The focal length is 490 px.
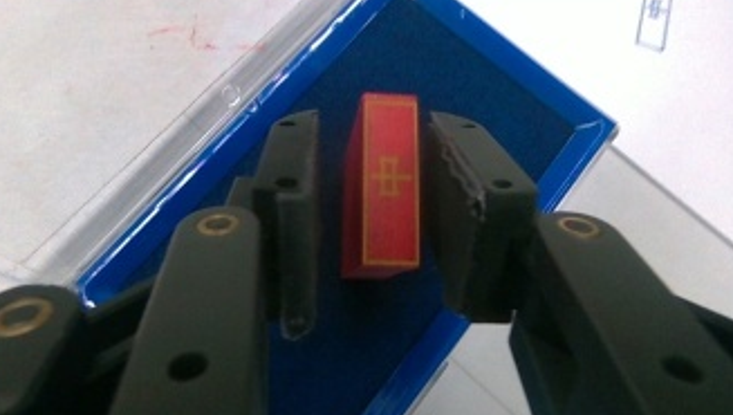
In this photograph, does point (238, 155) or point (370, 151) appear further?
point (238, 155)

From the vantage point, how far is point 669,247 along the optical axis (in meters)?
0.15

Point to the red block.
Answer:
(384, 189)

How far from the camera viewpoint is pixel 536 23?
16.4 cm

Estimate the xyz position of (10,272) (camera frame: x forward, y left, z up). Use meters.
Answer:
(0.128, 0.099, -0.018)

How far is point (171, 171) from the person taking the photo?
0.446 ft

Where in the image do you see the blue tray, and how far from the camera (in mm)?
(536, 122), 142 mm

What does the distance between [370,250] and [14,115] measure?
0.389 ft

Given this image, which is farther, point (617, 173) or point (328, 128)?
point (617, 173)

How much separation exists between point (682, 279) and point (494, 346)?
0.06 meters

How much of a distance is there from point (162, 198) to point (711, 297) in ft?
0.54

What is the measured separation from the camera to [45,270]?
13.0cm

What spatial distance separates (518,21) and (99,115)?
0.14 metres

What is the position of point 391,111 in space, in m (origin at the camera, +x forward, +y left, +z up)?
(0.105, -0.005, 0.021)

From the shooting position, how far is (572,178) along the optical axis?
0.14 metres

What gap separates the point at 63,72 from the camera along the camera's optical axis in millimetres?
141

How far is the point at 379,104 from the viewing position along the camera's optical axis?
10.5cm

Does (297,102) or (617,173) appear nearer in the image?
(297,102)

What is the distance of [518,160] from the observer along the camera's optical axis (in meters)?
0.14
